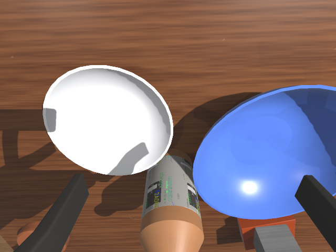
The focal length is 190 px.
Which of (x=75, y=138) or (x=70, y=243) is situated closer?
(x=75, y=138)

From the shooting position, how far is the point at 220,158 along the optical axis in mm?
264

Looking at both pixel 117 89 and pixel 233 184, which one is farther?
pixel 233 184

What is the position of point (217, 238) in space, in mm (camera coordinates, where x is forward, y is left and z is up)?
(385, -101, -231)

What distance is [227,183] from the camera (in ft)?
0.90

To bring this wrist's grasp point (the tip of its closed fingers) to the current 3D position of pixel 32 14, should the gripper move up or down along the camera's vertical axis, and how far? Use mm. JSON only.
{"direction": "up", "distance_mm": 137}

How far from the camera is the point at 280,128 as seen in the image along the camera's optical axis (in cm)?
24.2

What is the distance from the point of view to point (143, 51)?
198 millimetres

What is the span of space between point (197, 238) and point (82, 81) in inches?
7.70

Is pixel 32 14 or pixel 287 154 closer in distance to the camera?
pixel 32 14

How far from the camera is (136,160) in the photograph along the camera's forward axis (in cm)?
25.4

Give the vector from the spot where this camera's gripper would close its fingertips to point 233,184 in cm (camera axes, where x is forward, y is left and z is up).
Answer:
(18.2, -8.4, -5.7)

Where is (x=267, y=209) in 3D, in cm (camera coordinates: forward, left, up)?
(26.7, -14.1, -11.9)

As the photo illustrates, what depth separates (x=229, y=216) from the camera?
34.6 cm

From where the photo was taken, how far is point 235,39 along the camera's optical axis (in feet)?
0.63

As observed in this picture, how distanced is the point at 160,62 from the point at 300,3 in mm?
143

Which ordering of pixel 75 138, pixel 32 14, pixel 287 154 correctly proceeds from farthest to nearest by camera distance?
1. pixel 287 154
2. pixel 75 138
3. pixel 32 14

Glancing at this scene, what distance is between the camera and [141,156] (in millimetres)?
252

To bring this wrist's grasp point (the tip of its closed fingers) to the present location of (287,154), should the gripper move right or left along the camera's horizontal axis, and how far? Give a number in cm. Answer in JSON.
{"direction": "right", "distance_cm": 15.6}

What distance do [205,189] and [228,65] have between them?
15.5 centimetres

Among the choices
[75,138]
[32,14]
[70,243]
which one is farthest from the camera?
[70,243]

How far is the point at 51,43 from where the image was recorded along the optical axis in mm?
193

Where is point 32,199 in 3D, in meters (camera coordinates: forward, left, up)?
(0.320, 0.232, -0.126)

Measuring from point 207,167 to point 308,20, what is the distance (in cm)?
19.2

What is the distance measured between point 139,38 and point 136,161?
151 millimetres

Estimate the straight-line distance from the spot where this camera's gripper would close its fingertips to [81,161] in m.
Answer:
0.20

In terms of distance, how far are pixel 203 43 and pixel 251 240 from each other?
340mm
